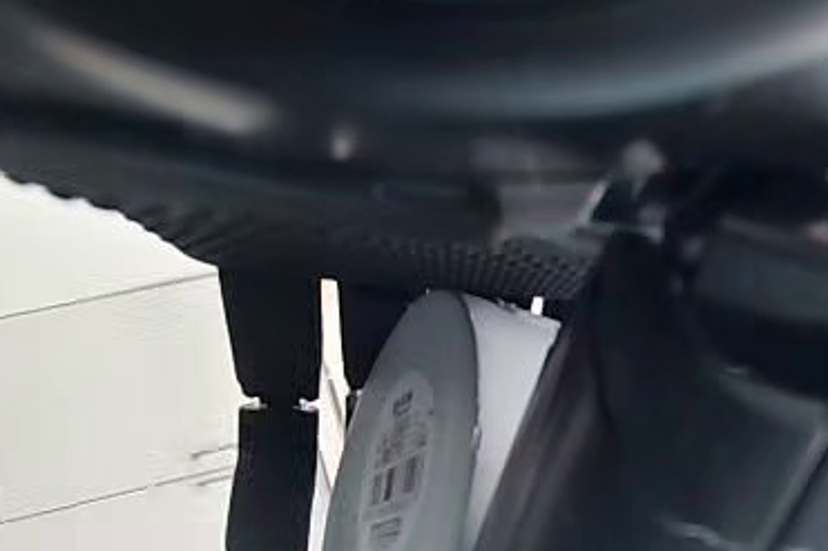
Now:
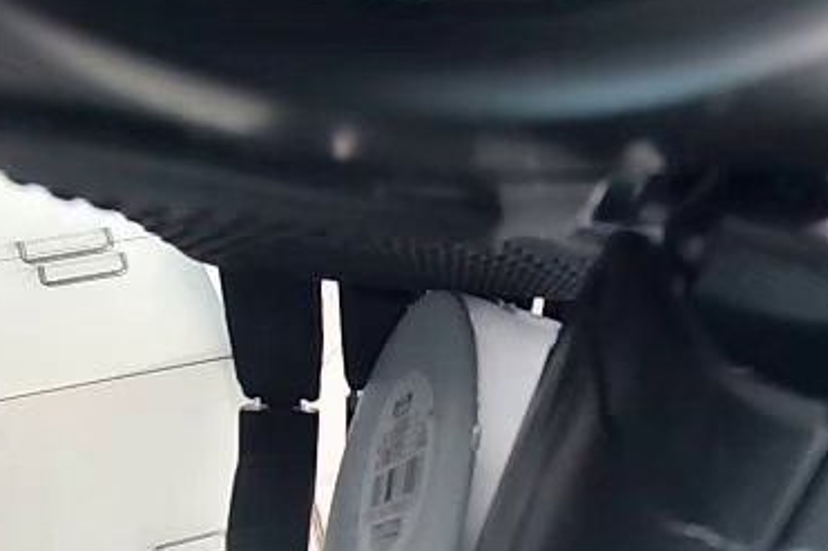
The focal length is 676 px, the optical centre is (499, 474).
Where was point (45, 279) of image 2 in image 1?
hidden
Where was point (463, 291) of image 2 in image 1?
on the gripper
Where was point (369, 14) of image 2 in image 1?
on the gripper
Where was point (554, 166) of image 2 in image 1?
on the gripper
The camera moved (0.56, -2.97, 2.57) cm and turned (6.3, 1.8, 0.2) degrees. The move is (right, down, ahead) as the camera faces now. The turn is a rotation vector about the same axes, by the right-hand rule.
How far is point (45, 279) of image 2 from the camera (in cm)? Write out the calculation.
Match in image 1: hidden, so can't triangulate
Depth by eye: about 113.0 cm
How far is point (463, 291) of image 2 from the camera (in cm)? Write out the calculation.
Match in image 1: it moves with the camera, so can't triangulate
Depth by eye: about 10.4 cm
